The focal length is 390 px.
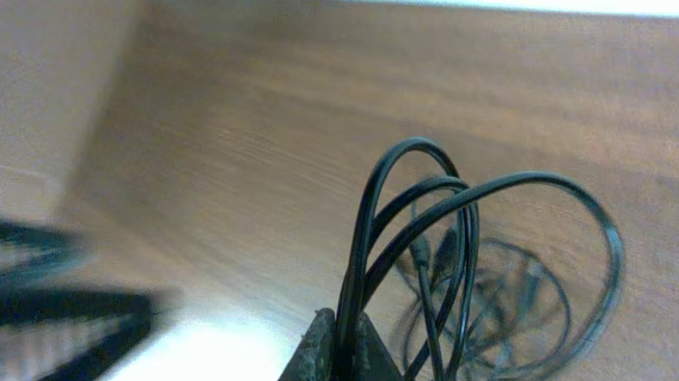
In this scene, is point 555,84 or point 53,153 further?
point 53,153

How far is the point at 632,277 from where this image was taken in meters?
0.308

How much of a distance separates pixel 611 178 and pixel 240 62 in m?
0.510

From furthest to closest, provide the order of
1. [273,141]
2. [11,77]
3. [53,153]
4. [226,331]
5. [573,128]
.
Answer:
[53,153]
[11,77]
[273,141]
[226,331]
[573,128]

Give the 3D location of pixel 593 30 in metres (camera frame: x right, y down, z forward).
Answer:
(0.246, -0.155, 0.366)

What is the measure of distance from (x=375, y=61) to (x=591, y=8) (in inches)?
9.07

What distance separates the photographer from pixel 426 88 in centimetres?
43.8

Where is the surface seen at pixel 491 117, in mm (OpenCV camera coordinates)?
(157, -75, 394)

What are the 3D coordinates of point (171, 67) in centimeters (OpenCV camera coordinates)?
(-29.7, -21.8, 68.8)

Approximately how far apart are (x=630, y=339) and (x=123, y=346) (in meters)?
0.353

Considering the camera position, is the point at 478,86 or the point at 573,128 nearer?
the point at 573,128

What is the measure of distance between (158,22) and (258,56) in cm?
30.3

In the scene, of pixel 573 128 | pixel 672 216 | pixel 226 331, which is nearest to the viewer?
pixel 672 216

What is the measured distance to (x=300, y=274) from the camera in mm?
459

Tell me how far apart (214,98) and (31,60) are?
1.137ft

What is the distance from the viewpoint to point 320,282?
443 mm

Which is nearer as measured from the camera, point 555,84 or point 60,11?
point 555,84

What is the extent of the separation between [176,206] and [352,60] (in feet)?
1.112

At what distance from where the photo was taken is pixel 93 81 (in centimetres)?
74.5

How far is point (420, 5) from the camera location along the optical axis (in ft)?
1.536

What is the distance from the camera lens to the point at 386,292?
0.403 metres

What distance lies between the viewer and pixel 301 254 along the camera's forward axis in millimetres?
464

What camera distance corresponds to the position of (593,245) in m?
0.326
